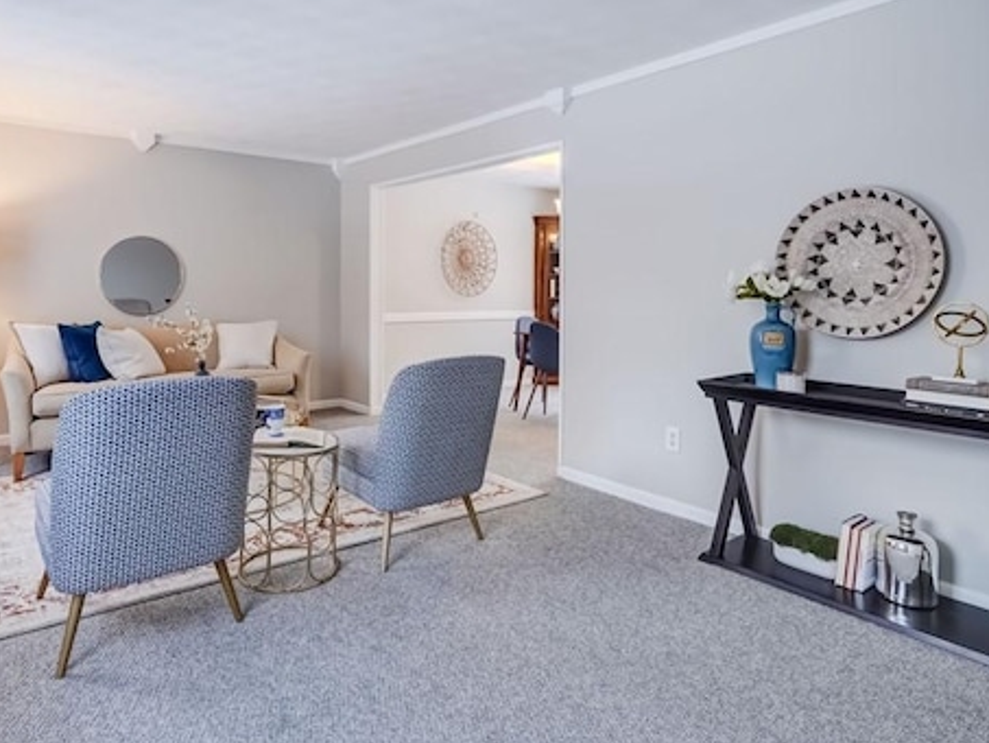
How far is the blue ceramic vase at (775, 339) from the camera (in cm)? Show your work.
Edges: (772, 300), (772, 388)
Actual size ≈ 35.2 cm
Size in the image = 388 − 300 = 88 px
Focal length ≈ 720 px
Depth = focal length × actual size / size in the image = 720 × 35.2 / 88 = 288.0 cm
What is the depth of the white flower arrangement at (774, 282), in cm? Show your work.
Edges: (731, 283), (816, 288)
Actual size ≈ 34.2 cm
Size in the image = √((816 − 731)² + (288 − 283)²) = 85 px
Depth = focal length × actual size / size in the image = 720 × 34.2 / 85 = 289.7 cm
